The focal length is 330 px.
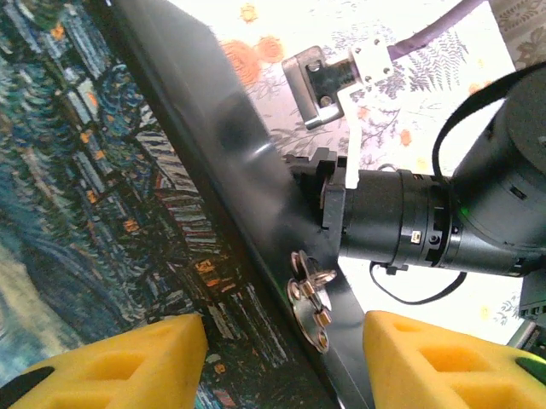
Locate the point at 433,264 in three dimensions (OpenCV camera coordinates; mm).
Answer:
(92, 35, 192)

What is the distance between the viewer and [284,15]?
13.10 inches

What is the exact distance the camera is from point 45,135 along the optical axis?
3.30 inches

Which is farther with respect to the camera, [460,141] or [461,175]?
[460,141]

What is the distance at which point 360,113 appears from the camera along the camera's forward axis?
36.2 cm

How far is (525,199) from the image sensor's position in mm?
121

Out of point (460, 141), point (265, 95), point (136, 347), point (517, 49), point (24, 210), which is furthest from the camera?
point (517, 49)

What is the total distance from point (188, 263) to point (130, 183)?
0.083 feet

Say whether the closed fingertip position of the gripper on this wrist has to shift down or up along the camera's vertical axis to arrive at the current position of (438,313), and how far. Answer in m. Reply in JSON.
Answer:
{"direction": "down", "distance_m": 0.090}

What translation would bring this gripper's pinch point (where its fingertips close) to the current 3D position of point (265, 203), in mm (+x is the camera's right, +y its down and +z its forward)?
(-5, -35, 14)

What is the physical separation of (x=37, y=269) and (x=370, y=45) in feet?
0.530

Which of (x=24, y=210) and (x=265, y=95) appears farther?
(x=265, y=95)

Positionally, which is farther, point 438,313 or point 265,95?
point 438,313

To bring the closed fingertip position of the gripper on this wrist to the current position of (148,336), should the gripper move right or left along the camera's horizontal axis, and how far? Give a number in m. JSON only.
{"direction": "left", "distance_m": 0.031}

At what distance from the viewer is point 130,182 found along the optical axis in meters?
0.084

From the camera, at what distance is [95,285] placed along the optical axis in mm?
95

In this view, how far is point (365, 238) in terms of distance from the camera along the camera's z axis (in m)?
0.189

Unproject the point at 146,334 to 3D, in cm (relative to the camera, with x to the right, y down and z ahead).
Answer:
(-3.0, 3.0, 7.7)

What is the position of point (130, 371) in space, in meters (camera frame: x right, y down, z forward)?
(-0.031, 0.036, 0.071)

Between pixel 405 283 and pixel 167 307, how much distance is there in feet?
1.052

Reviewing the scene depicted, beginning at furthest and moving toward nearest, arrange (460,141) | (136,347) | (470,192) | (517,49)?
(517,49), (460,141), (470,192), (136,347)

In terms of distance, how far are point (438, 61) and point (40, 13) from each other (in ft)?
1.571

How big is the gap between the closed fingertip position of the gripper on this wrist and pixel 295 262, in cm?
2.0

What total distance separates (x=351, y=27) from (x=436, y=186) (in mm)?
266

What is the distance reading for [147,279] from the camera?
0.091 meters

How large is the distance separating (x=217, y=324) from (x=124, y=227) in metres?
0.036

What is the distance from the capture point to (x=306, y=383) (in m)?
0.088
